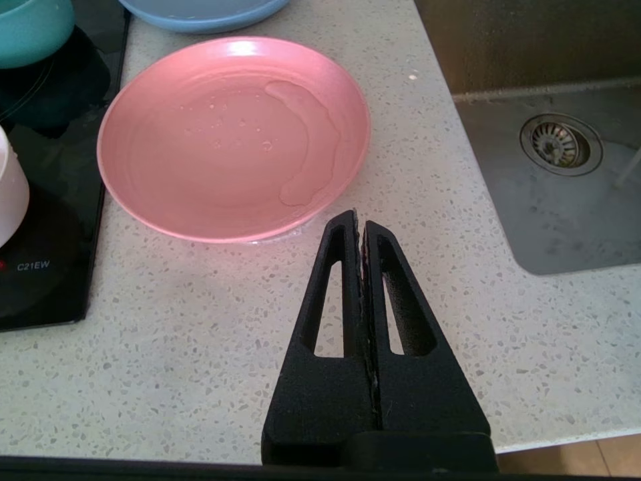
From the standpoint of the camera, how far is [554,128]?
2.087 feet

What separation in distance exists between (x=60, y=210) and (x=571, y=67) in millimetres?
726

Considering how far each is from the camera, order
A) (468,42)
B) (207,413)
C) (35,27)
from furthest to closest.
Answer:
1. (468,42)
2. (35,27)
3. (207,413)

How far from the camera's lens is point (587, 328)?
0.900 feet

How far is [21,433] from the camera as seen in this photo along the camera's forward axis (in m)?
0.25

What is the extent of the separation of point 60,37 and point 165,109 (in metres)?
0.14

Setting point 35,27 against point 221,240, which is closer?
point 221,240

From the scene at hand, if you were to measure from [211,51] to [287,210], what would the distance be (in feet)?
0.61

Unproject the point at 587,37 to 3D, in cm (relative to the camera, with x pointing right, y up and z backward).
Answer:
(39.1, 29.8, -64.0)

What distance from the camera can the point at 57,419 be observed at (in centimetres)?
25.2

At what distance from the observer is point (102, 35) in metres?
0.43

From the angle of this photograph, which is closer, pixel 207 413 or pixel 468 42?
pixel 207 413

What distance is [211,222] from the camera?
308 millimetres

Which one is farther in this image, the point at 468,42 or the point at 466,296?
the point at 468,42

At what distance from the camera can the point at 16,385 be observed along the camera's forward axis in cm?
26.1

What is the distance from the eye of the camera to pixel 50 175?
0.34 meters

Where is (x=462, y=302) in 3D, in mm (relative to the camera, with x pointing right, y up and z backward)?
(92, -41, -283)

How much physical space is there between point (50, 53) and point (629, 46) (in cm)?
77.6

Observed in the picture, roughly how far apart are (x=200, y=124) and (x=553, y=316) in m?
0.30

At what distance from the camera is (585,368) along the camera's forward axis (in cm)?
26.2

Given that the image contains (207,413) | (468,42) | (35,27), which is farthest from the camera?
(468,42)

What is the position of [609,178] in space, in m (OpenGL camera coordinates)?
(0.393, 0.085, -0.592)

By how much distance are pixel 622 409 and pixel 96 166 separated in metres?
0.40
